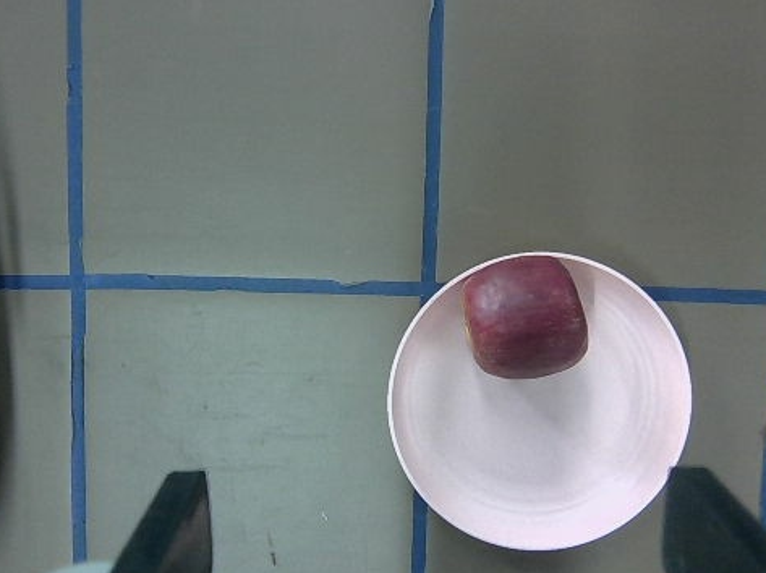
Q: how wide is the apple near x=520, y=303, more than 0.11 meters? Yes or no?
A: No.
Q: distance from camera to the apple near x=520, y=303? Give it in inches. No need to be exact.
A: 17 inches, roughly.
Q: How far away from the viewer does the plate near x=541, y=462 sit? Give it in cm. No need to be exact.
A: It's roughly 52 centimeters from the lens.
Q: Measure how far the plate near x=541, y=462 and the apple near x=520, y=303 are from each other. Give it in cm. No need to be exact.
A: They're about 14 centimeters apart.
